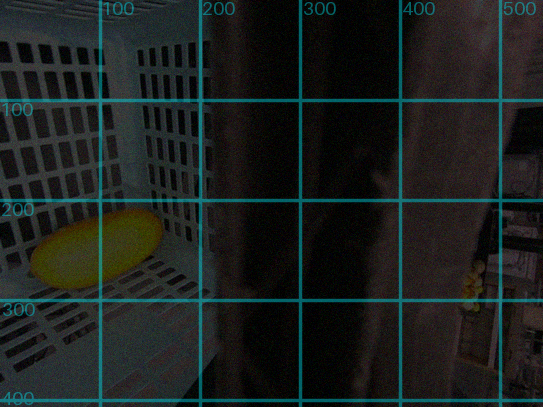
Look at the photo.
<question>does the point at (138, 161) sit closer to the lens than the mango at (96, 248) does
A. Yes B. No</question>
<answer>B</answer>
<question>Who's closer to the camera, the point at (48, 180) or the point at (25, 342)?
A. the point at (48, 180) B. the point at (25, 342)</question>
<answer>B</answer>
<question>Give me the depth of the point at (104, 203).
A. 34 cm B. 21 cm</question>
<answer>A</answer>
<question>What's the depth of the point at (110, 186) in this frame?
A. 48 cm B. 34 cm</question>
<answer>B</answer>
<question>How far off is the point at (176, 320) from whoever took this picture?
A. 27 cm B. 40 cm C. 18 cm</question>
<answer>A</answer>
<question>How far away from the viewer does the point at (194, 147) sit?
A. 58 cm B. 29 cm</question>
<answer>B</answer>
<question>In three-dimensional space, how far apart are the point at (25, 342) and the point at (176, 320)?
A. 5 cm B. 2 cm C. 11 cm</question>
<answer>C</answer>
